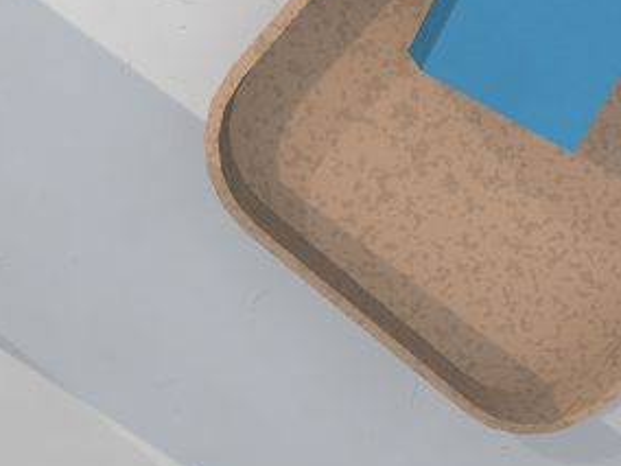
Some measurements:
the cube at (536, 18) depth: 15 cm
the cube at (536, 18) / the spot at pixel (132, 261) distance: 12 cm
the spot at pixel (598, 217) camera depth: 20 cm
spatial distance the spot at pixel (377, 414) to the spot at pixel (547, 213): 8 cm
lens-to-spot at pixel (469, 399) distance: 20 cm
